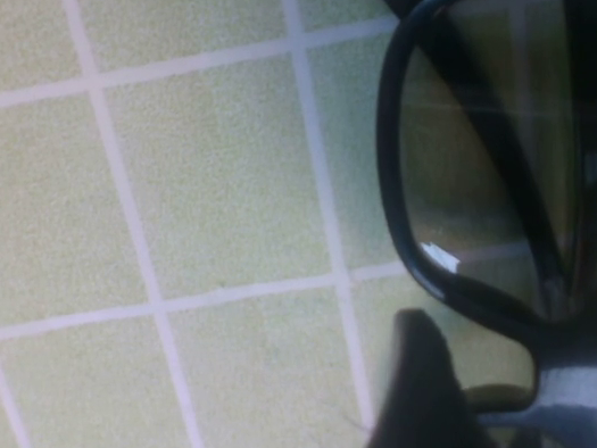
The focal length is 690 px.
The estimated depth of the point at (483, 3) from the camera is 137 mm.
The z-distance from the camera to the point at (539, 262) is 150 mm.
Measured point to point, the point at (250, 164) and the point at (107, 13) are 41 mm apart.
